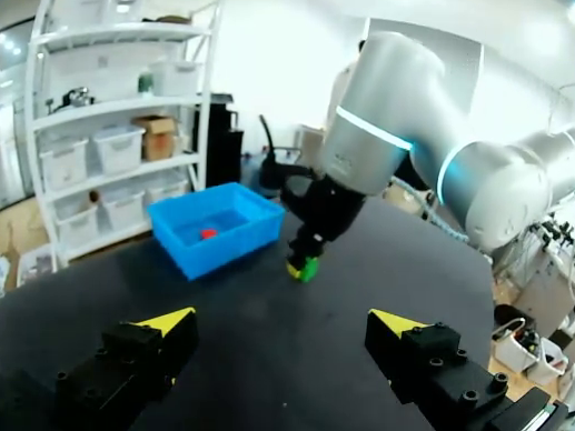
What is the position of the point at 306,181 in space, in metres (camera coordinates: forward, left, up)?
(0.363, -0.029, 0.053)

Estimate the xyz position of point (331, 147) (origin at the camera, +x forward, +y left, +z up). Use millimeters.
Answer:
(254, -50, 77)

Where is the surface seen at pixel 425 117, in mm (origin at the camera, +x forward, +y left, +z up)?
(198, -143, 104)

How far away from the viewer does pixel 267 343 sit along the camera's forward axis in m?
0.284

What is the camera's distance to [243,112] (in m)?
2.128

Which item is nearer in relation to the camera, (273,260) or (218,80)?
(273,260)

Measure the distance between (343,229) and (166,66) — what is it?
4.528 ft

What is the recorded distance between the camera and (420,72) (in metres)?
0.181

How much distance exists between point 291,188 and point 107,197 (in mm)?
1444

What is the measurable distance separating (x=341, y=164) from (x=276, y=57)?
2482mm

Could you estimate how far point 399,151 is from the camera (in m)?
0.228

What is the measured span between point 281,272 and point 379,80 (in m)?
0.346

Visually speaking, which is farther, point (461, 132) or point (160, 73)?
point (160, 73)

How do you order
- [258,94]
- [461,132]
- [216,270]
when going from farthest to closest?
[258,94] → [216,270] → [461,132]

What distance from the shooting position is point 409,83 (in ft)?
0.616

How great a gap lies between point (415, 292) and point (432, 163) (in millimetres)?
315

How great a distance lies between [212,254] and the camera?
0.374 meters

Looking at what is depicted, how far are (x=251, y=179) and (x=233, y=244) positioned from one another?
1823 mm

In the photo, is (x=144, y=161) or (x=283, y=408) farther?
(x=144, y=161)

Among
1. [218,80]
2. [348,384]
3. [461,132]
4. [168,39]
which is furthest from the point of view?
[218,80]

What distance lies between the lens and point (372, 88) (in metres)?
0.204

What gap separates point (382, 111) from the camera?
0.208 m

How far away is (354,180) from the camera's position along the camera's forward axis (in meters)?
0.249
